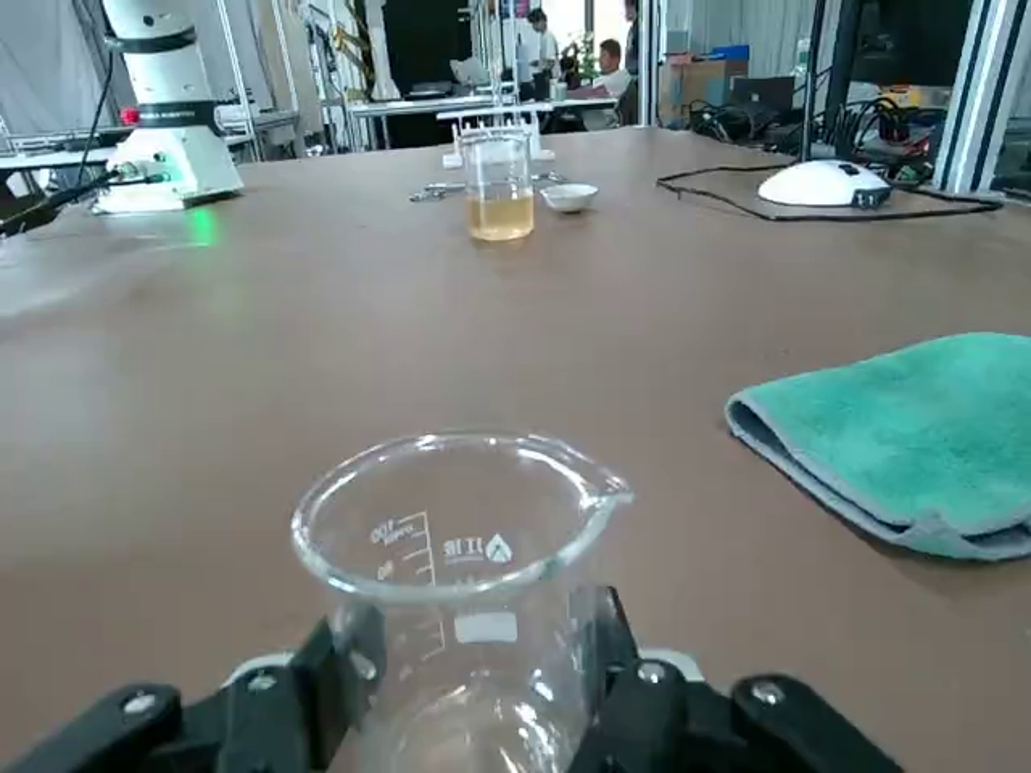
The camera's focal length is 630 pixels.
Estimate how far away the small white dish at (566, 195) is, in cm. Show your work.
Real size ≈ 5.8 cm
Edge pixels: (543, 198), (593, 198)
Size in the image = 593 - 543 = 50 px
Depth = focal length · real size / size in the image = 630 · 5.8 / 50 = 73.1 cm
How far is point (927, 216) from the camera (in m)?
0.615
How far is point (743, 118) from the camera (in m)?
1.337
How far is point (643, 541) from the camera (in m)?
0.221
